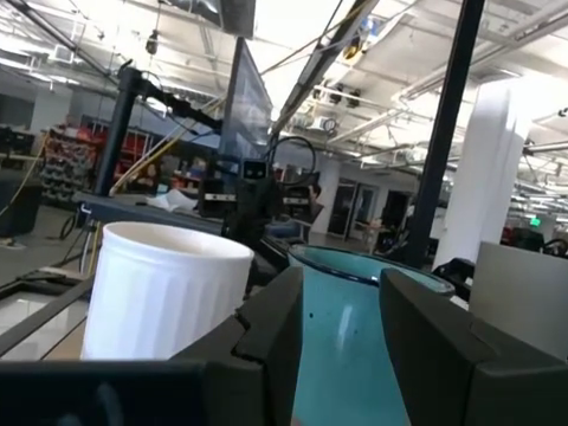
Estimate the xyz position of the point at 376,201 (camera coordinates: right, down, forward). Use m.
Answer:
(1.070, -0.129, 4.340)

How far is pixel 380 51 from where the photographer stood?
11.073ft

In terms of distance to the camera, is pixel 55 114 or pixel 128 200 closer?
pixel 128 200

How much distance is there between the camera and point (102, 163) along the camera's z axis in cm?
104.7

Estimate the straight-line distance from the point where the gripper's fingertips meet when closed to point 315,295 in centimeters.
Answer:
10.9

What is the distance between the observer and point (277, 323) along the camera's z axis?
71 mm

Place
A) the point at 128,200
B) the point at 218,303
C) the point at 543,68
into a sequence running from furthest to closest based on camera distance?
1. the point at 543,68
2. the point at 128,200
3. the point at 218,303

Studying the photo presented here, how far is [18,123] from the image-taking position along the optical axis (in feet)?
11.576

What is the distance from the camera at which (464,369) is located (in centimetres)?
5.9

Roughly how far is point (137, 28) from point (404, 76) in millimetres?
2583

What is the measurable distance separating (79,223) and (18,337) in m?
0.973

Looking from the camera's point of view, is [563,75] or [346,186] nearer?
[563,75]

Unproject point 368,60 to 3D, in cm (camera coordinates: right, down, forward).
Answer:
(80.7, -144.3, 359.4)

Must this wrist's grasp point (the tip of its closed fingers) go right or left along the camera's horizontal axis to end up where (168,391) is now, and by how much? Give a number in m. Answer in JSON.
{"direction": "left", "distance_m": 0.028}

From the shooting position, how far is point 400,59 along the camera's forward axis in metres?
3.407

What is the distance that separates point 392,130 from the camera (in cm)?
408.3

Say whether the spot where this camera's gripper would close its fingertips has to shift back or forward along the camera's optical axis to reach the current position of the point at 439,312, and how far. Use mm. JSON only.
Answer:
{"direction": "back", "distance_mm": 34}

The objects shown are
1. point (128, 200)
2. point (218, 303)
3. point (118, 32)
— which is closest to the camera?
point (218, 303)

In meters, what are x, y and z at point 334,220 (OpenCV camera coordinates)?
(0.573, 0.087, 4.301)

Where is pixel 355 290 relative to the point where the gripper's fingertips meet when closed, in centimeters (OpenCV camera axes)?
(2.1, 2.1, 9.4)

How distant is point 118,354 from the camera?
199 millimetres

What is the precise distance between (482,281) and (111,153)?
1.013 metres

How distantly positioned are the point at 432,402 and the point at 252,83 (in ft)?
3.516

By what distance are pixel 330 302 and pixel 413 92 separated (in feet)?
12.540

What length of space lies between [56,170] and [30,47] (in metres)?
1.188

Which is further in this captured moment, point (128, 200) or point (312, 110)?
point (312, 110)

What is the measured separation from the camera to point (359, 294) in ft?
0.661
